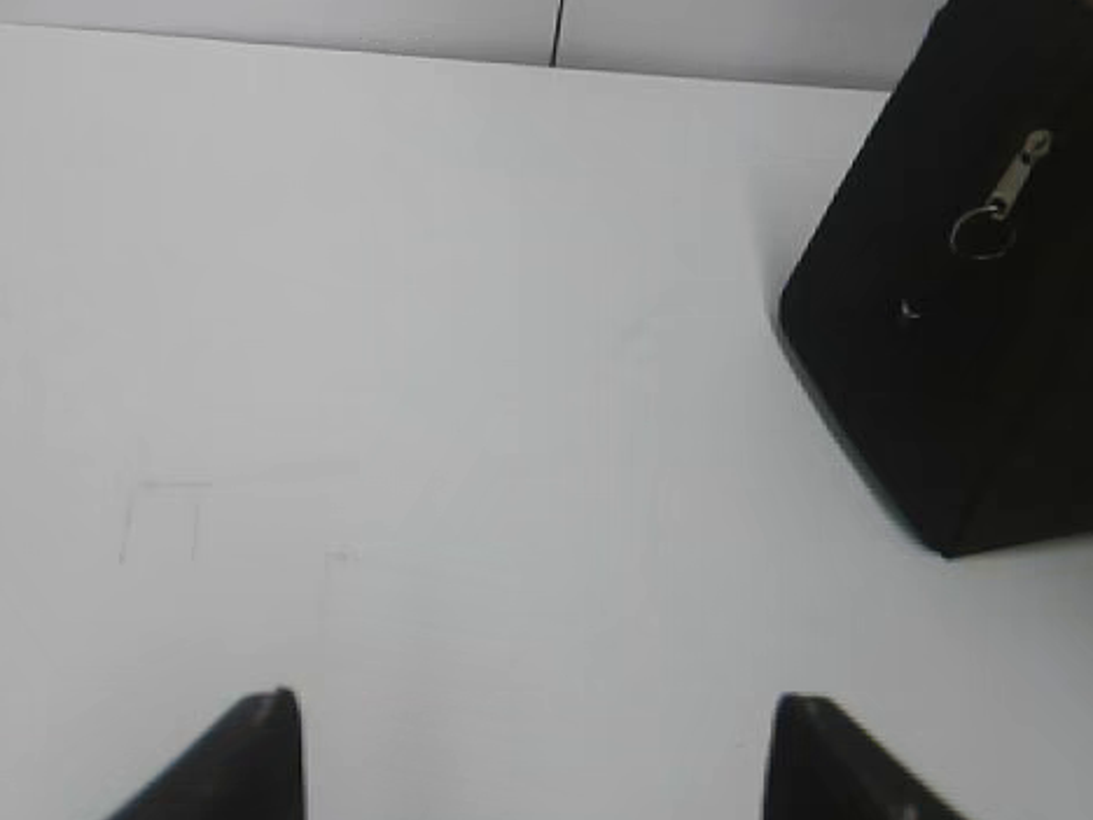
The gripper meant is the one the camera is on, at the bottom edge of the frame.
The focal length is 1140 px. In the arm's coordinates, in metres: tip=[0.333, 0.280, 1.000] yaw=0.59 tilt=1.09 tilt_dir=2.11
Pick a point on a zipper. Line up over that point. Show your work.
Zipper: at (1003, 199)
Spot straight below the gripper: below the image
Error right in the image ≈ 0.170 m
Error up in the image ≈ 0.275 m
Image right, in the arm's axes = (cos(yaw), sin(yaw)) = (cos(0.59), sin(0.59)) = (0.831, 0.556)
Image up, in the arm's axes = (-sin(yaw), cos(yaw)) = (-0.556, 0.831)
Move = error right · image right + error up · image up = 0.170 · (0.831, 0.556) + 0.275 · (-0.556, 0.831) = (-0.012, 0.323) m
New position = tip + move = (0.333, 0.280) + (-0.012, 0.323) = (0.321, 0.603) m
Distance to move = √((-0.012)² + 0.323²) = 0.323 m
Already lined up (within 0.02 m)? 0.323 ≥ 0.02, so no
